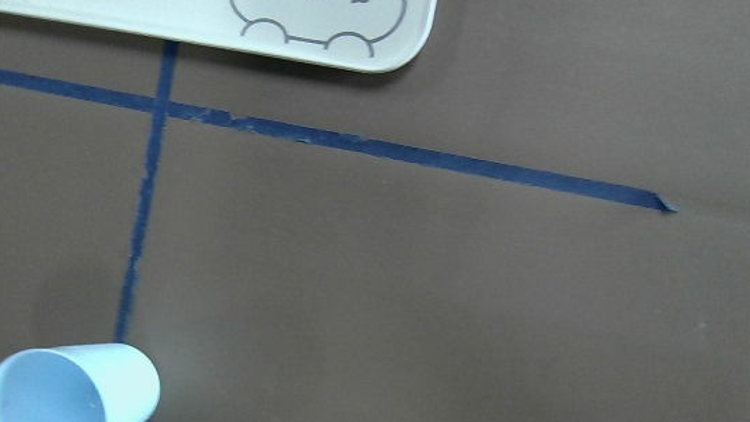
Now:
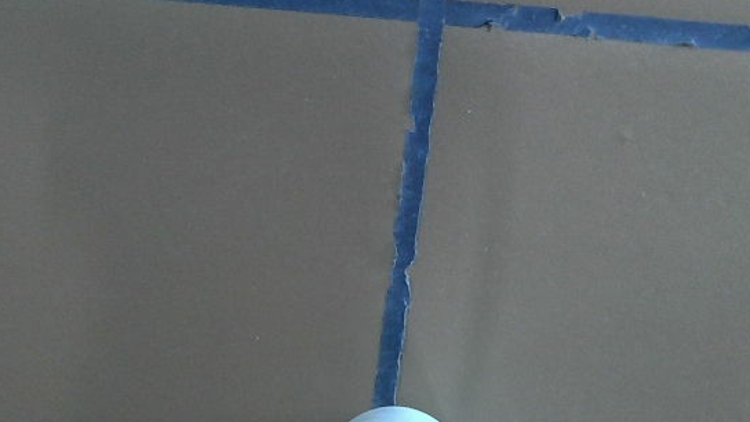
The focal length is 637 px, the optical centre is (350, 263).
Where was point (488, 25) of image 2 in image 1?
[191, 118]
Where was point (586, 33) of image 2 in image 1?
[246, 129]
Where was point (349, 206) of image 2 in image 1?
[107, 220]
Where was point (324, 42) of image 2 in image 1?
[99, 120]
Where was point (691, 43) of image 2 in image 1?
[305, 140]
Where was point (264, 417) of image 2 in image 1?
[51, 342]
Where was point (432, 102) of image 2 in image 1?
[157, 162]
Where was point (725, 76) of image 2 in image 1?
[325, 162]
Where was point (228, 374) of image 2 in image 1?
[33, 314]
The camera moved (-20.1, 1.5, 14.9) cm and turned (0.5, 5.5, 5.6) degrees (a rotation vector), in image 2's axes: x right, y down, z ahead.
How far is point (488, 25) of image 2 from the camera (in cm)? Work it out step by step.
In image 1: (191, 118)
Lens distortion: small
Corrected for the turn = (191, 118) rotated by (-0.5, -5.5, -5.6) degrees = (111, 139)
Shift in x = 111 - 488 = -377 px
Pixels from centre = 111 - 350 = -239 px
Depth = (focal length × move right - pixels from centre × move ahead) / shift = (637 × (-20.1) - (-239) × 14.9) / (-377) = (-12803.7 - (-3561.1)) / (-377) = -9242.6 / (-377) = 24.5 cm
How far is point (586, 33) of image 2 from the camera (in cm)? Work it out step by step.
In image 1: (246, 129)
Lens distortion: small
Corrected for the turn = (246, 129) rotated by (-0.5, -5.5, -5.6) degrees = (170, 146)
Shift in x = 170 - 586 = -416 px
Pixels from centre = 170 - 350 = -180 px
Depth = (focal length × move right - pixels from centre × move ahead) / shift = (637 × (-20.1) - (-180) × 14.9) / (-416) = (-12803.7 - (-2682)) / (-416) = -10121.7 / (-416) = 24.3 cm
